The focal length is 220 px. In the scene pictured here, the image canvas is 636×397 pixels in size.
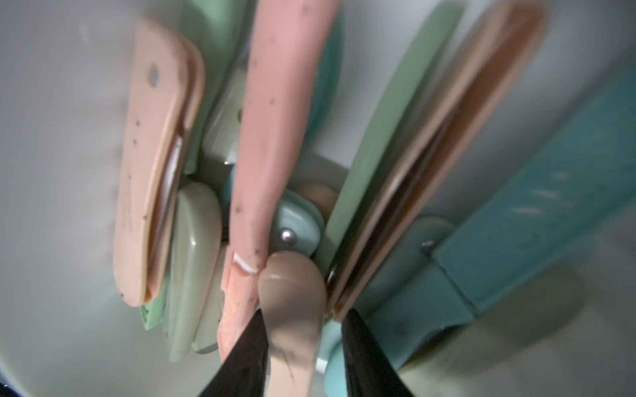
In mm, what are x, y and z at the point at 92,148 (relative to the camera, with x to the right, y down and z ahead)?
(-63, -13, 65)

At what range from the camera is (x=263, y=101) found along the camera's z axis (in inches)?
2.12

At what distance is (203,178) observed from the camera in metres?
0.080

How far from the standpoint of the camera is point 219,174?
79mm

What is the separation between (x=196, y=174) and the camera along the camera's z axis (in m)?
0.079

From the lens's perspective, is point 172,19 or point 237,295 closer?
point 172,19

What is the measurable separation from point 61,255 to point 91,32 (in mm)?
68

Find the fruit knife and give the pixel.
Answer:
[292,285]

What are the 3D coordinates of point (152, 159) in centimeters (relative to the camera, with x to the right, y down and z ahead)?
(-4.5, -0.9, 6.4)

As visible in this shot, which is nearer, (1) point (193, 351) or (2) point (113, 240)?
(2) point (113, 240)

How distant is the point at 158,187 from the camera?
69 mm

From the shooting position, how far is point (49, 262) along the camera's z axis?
73mm

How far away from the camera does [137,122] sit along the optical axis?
0.207 ft

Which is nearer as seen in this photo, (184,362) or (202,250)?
(202,250)

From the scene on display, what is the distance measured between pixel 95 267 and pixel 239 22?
0.337 ft

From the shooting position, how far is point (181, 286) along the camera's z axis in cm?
8.8

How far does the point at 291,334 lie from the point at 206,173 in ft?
0.198
